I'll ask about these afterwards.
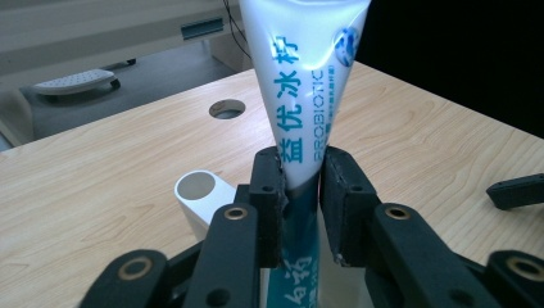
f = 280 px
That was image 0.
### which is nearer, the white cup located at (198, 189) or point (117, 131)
It's the white cup located at (198, 189).

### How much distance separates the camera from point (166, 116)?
Maybe 0.371 metres.

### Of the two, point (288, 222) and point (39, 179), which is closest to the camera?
It's point (288, 222).

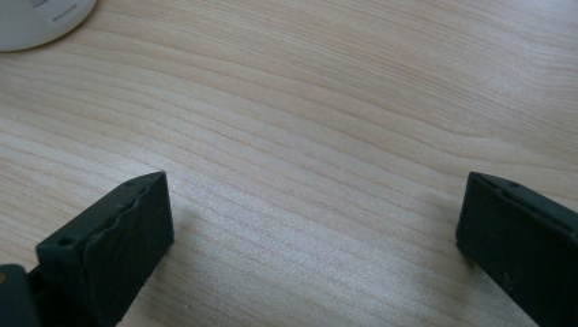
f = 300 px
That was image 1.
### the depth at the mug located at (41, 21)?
It's 0.122 metres away.

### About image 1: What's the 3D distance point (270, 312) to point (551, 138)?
Around 0.118 metres.

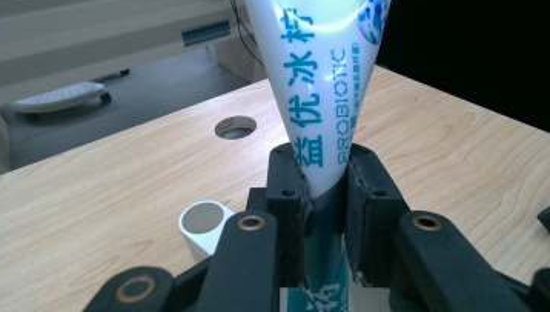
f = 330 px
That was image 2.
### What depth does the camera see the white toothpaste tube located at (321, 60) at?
It's 0.077 metres away.

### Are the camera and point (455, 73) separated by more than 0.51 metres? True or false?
True.

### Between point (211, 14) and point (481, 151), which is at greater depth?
It's point (211, 14).

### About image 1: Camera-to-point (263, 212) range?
I'd estimate 0.097 metres.

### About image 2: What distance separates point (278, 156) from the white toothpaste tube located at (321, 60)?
I'd say 0.032 metres.

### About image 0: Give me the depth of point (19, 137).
Around 1.156 metres.

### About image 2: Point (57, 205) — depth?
0.313 metres or so.

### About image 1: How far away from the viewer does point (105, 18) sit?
Looks like 0.139 metres.

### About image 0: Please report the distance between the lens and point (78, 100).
I'd estimate 1.576 metres.

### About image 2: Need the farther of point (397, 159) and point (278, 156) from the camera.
Point (397, 159) is further.

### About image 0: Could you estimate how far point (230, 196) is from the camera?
Approximately 0.135 metres.

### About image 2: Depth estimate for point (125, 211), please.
About 0.300 metres from the camera.

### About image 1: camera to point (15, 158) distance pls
Estimated at 0.106 metres.

